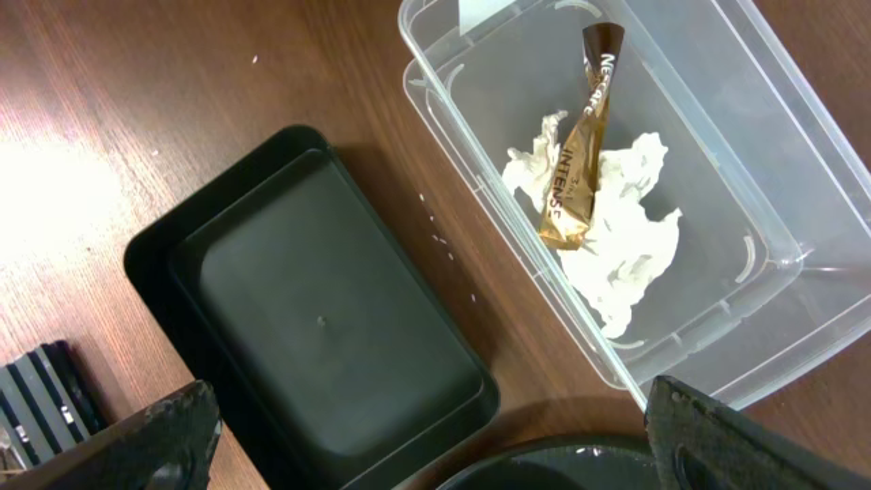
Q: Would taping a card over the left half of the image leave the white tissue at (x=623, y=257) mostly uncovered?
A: yes
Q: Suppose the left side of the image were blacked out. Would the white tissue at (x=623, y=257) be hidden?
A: no
